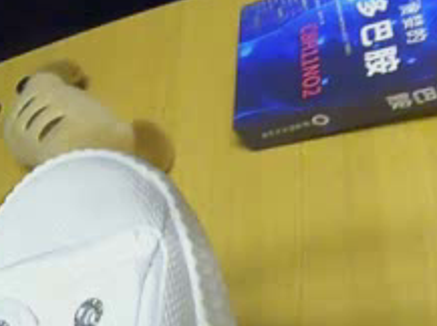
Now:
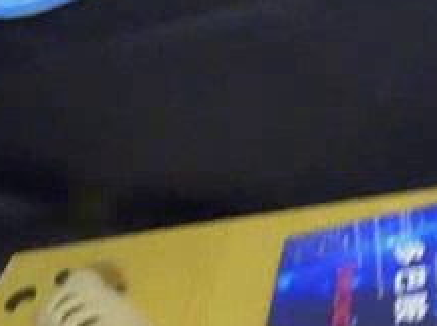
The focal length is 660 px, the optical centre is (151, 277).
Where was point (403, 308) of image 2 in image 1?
[374, 63]
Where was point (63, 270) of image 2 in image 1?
[22, 79]
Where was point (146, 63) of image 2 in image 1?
out of view
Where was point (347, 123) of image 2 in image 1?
out of view
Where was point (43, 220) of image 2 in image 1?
out of view
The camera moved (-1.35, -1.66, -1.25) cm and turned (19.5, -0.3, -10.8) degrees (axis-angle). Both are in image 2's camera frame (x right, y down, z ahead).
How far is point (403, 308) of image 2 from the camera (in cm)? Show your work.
Match in image 1: (374, 63)
Lens distortion: too large to triangulate
Estimated depth ~ 51.2 cm
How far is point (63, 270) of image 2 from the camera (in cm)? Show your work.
Match in image 1: (22, 79)
Lens distortion: too large to triangulate
Estimated depth ~ 87.6 cm
